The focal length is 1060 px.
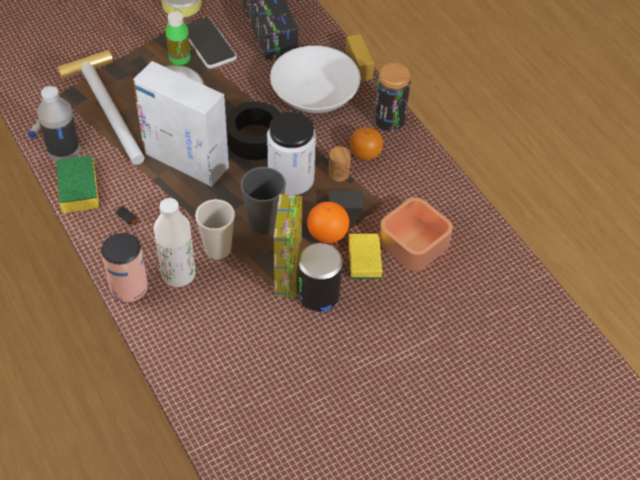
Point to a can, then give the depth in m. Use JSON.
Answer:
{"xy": [124, 267], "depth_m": 1.769}

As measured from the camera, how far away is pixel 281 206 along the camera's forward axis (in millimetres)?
1769

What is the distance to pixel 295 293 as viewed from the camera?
73.22 inches

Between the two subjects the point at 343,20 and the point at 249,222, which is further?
the point at 343,20

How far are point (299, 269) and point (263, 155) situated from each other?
347 mm

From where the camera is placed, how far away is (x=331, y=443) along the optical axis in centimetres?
170.4

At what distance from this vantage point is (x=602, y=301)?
9.091ft

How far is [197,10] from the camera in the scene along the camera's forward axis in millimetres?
2307

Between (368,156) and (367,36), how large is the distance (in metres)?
1.406

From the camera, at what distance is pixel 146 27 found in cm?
228.2

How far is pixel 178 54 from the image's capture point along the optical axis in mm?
2191

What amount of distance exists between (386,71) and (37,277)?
47.77 inches

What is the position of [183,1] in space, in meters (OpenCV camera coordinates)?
(-0.294, -0.513, 2.283)

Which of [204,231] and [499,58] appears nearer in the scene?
[204,231]

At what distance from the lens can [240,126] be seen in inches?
82.73

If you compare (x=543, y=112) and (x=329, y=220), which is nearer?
(x=329, y=220)

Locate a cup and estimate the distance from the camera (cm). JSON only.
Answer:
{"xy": [262, 189], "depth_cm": 194.2}

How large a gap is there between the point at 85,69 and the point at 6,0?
1.028 ft

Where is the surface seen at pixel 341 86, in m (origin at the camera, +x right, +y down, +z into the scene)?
(0.044, -0.315, 2.176)
